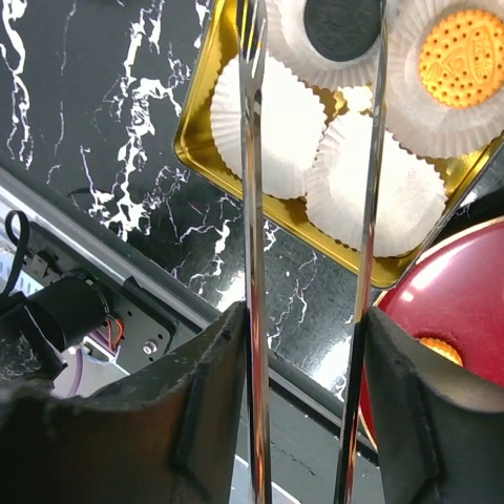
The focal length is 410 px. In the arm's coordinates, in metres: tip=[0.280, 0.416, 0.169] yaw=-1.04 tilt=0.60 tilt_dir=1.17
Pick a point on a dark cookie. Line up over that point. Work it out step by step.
Dark cookie: pixel (340, 26)
Going straight down, the gripper lands at: (391, 205)
Gap right in the picture ≈ -0.034 m
Gap up in the picture ≈ 0.107 m
Picture right, in the arm's axes = (cos(yaw), sin(yaw)) = (cos(-1.04), sin(-1.04)) = (0.506, -0.862)
Picture up, in the arm's axes = (-sin(yaw), cos(yaw)) = (0.862, 0.506)
Move = gap right · picture right + gap up · picture up = -0.034 · (0.506, -0.862) + 0.107 · (0.862, 0.506) = (0.075, 0.083) m
Goal = tip + move = (0.280, 0.416) + (0.075, 0.083) = (0.355, 0.499) m
Distance to move = √(0.075² + 0.083²) = 0.112 m
Lined up to begin with (within 0.02 m)? 0.112 ≥ 0.02, so no
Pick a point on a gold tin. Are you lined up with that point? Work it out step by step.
Gold tin: pixel (196, 152)
Going straight down, the gripper lands at: (391, 205)
Gap right in the picture ≈ -0.126 m
Gap up in the picture ≈ 0.034 m
Picture right, in the arm's axes = (cos(yaw), sin(yaw)) = (cos(-1.04), sin(-1.04)) = (0.506, -0.862)
Picture up, in the arm's axes = (-sin(yaw), cos(yaw)) = (0.862, 0.506)
Move = gap right · picture right + gap up · picture up = -0.126 · (0.506, -0.862) + 0.034 · (0.862, 0.506) = (-0.034, 0.126) m
Goal = tip + move = (0.280, 0.416) + (-0.034, 0.126) = (0.246, 0.542) m
Distance to move = √((-0.034)² + 0.126²) = 0.131 m
Lined up (within 0.02 m)? 0.131 ≥ 0.02, so no
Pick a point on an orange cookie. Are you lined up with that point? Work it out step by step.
Orange cookie: pixel (466, 58)
Going straight down, the gripper lands at: (391, 205)
Gap right in the picture ≈ 0.038 m
Gap up in the picture ≈ 0.088 m
Picture right, in the arm's axes = (cos(yaw), sin(yaw)) = (cos(-1.04), sin(-1.04)) = (0.506, -0.862)
Picture up, in the arm's axes = (-sin(yaw), cos(yaw)) = (0.862, 0.506)
Move = gap right · picture right + gap up · picture up = 0.038 · (0.506, -0.862) + 0.088 · (0.862, 0.506) = (0.095, 0.012) m
Goal = tip + move = (0.280, 0.416) + (0.095, 0.012) = (0.375, 0.428) m
Distance to move = √(0.095² + 0.012²) = 0.096 m
Lined up (within 0.02 m)? 0.096 ≥ 0.02, so no
